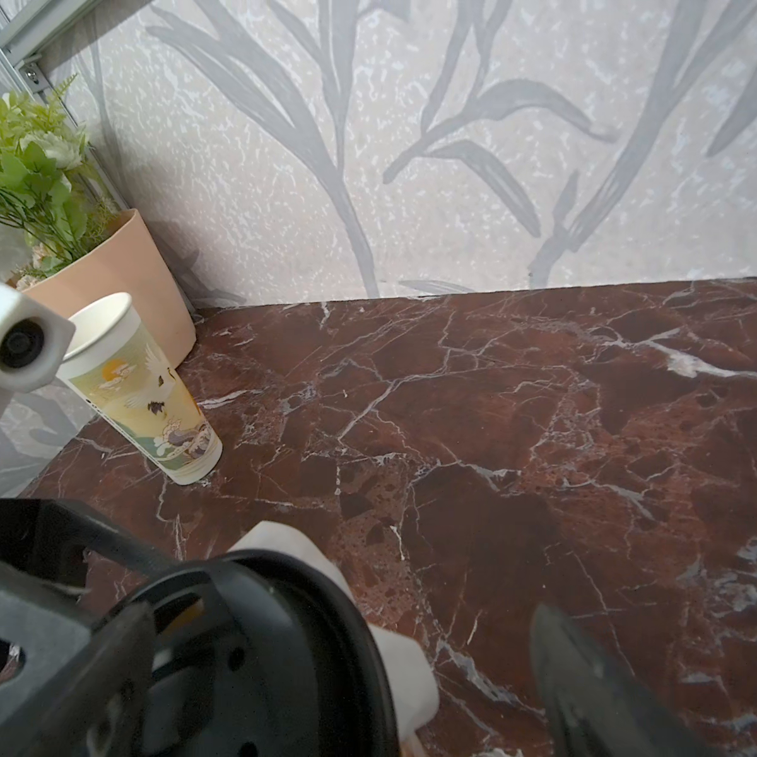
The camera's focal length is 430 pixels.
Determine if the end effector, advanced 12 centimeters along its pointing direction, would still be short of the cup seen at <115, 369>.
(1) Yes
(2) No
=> (1) Yes
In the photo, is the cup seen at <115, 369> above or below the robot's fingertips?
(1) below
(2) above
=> (2) above
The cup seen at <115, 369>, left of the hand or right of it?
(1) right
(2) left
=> (2) left
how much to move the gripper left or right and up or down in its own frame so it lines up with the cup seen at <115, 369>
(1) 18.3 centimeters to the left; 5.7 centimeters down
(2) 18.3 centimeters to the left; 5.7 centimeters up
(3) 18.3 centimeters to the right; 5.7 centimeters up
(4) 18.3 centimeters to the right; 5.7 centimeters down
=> (1) 18.3 centimeters to the left; 5.7 centimeters down
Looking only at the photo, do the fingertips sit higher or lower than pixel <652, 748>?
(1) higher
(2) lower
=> (1) higher
